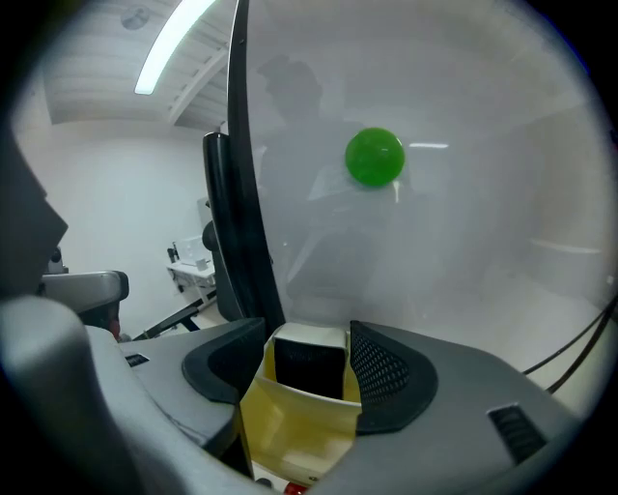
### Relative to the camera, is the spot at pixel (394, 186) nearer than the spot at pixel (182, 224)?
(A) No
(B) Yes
B

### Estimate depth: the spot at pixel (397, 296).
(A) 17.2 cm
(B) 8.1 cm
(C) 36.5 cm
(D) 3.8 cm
B

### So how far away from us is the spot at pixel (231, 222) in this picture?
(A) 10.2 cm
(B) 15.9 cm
A

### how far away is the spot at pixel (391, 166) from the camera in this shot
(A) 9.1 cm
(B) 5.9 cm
B

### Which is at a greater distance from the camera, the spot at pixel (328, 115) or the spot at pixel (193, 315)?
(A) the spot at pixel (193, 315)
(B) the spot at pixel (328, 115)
A

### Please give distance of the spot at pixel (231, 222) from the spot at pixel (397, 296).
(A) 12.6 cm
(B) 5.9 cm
A

